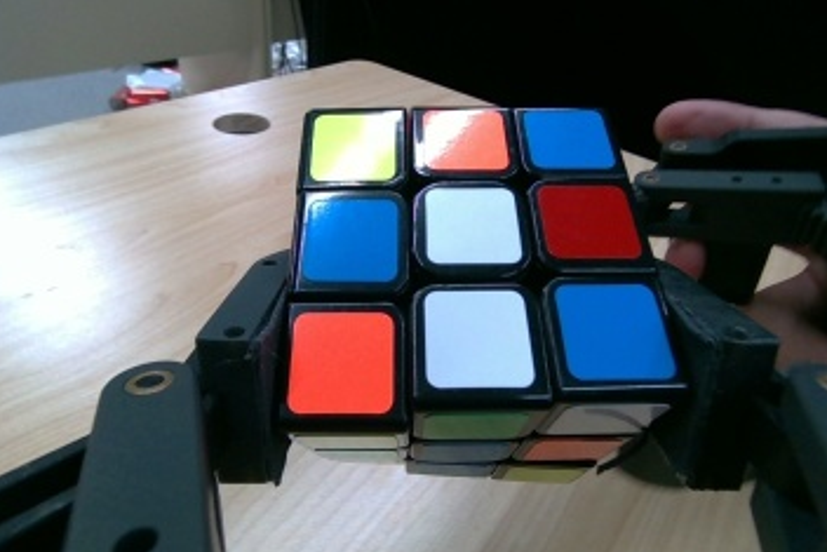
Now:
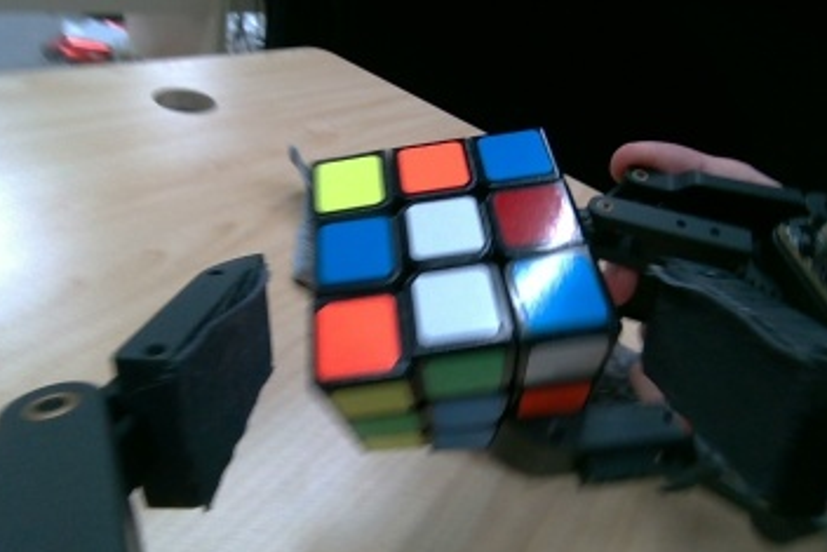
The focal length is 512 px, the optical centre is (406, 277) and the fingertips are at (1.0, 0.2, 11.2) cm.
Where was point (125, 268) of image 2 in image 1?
[203, 281]
